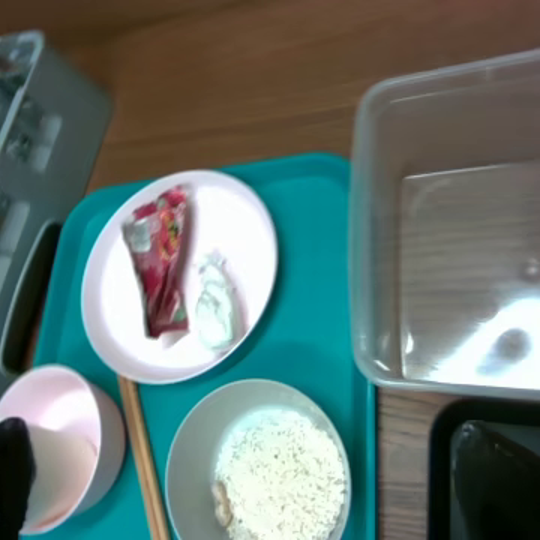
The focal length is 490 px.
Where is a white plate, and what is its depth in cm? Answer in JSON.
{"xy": [231, 230], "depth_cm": 41.2}
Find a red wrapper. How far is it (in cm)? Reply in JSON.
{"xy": [153, 231], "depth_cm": 43.2}
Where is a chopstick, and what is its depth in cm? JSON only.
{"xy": [128, 387], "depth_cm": 40.2}
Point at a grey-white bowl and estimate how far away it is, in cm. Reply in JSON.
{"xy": [254, 395], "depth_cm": 32.8}
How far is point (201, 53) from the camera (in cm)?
51.9
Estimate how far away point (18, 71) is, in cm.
52.0
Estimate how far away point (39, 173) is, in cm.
46.8
